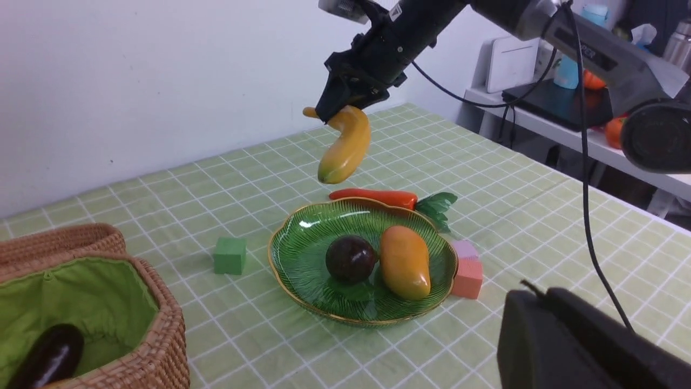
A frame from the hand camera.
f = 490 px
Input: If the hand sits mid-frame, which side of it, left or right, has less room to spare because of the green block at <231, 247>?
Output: Left.
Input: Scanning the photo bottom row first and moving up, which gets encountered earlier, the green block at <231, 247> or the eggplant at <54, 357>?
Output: The eggplant.
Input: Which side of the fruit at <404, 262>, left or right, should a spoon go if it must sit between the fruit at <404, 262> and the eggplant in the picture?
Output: Left.
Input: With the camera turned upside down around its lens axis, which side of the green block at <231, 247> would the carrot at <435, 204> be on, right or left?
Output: Left.
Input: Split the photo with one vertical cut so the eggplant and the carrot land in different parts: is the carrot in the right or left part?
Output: Right.
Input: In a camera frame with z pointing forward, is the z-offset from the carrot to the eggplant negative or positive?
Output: Negative.
